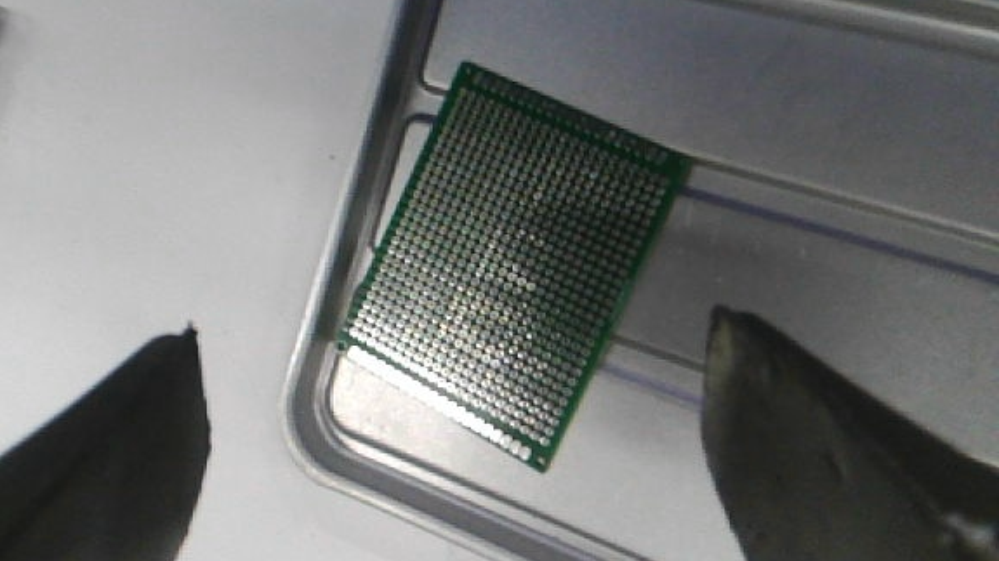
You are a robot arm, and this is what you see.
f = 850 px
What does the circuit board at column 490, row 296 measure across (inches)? It's about 2.2 inches across.
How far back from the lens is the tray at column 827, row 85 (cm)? It's 17.8 centimetres away.
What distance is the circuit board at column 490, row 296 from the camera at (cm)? Somewhere near 19.6 centimetres.
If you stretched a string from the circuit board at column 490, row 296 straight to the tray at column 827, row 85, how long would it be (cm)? 8.5 centimetres
